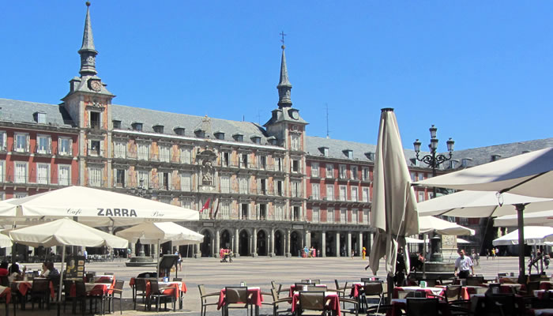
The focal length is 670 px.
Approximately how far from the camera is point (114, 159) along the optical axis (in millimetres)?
58656

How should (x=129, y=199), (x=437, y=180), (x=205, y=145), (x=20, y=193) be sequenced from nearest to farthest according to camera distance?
(x=437, y=180)
(x=129, y=199)
(x=20, y=193)
(x=205, y=145)

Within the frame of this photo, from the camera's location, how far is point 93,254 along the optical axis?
181 ft

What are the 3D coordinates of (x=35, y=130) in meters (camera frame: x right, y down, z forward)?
(-20.03, -2.26, 55.22)

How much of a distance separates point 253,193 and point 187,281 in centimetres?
4260

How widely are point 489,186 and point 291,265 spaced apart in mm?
36261

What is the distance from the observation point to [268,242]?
6812 centimetres

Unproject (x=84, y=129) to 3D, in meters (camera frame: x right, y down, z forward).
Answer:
(-16.60, -2.42, 57.41)

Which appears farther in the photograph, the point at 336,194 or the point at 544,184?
the point at 336,194

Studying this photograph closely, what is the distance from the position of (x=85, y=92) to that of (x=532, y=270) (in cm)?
3927

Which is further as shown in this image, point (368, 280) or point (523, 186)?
point (368, 280)

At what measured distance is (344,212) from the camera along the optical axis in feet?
244

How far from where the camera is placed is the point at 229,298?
478 inches

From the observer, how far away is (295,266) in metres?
40.8

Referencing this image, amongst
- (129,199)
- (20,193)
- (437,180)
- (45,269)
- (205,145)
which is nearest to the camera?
(437,180)

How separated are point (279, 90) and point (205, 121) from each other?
439 inches

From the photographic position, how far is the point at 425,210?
12508 mm

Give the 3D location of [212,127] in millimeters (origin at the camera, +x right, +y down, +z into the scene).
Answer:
(-6580, -3108, 68000)

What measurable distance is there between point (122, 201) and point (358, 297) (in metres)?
5.15

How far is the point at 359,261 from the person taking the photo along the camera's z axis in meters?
55.2

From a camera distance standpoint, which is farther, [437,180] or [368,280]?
[368,280]

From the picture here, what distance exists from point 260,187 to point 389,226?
58.6m

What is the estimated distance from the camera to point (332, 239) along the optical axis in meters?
74.1
